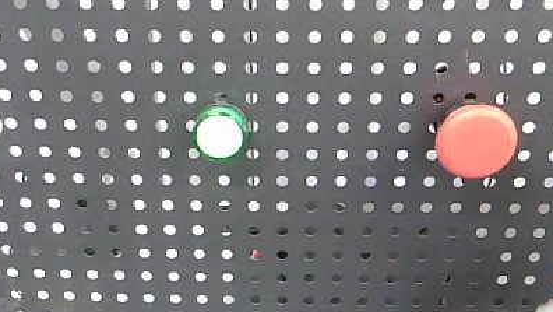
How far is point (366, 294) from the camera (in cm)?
40.0
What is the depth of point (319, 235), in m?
0.385
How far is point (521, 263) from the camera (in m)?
0.393
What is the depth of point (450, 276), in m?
0.394
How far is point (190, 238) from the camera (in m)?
0.389
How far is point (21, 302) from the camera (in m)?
0.417
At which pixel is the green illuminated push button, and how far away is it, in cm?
(221, 132), 34.6 cm
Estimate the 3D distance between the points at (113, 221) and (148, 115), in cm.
6.7
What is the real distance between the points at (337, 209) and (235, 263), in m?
0.068
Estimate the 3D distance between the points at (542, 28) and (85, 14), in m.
0.222
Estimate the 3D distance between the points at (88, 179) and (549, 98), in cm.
24.5
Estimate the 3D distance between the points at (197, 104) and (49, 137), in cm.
8.2
